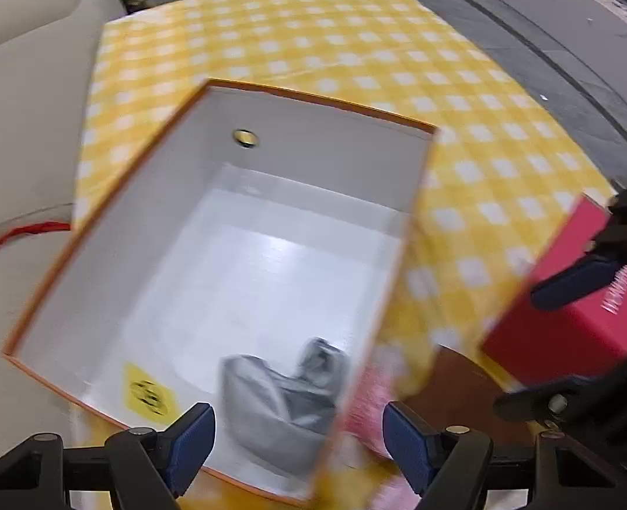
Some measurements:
**Question:** From where this photo was taken, how far away is the spot at (391,251) (centimetres)?
**Answer:** 38.7

**Question:** What's the camera's distance to the spot at (16,160) (centimetres)?
**Answer:** 47.6

**Question:** Which of the spot at (372,230) or the spot at (546,499) is the shorter distance from the camera?
**Answer:** spot at (546,499)

